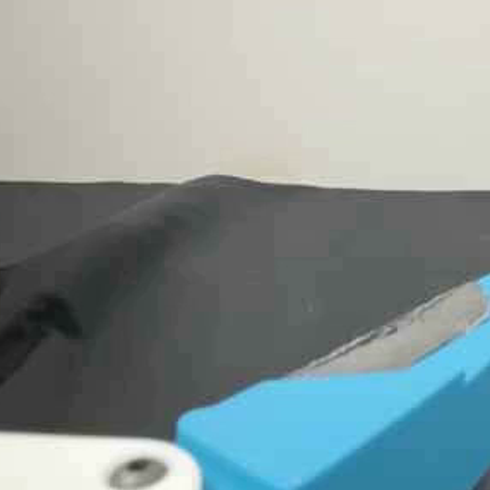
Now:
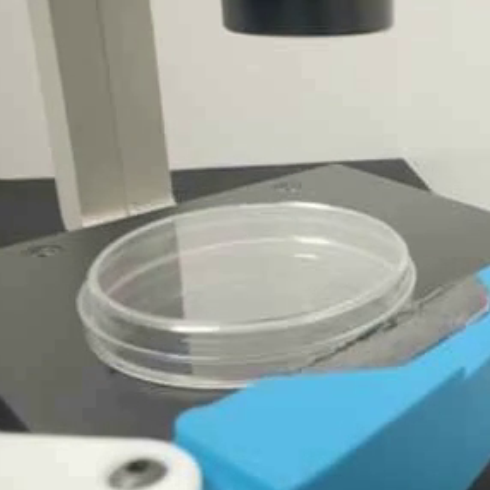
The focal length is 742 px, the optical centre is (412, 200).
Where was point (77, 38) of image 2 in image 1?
out of view
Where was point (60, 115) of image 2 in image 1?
out of view
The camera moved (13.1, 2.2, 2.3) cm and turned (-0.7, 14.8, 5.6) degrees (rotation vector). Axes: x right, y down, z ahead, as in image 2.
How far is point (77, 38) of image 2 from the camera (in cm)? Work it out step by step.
Match in image 1: out of view, so can't triangulate
Depth by eye ≈ 29.3 cm
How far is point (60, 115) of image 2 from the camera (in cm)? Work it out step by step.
Match in image 1: out of view, so can't triangulate
Depth by eye ≈ 29.8 cm
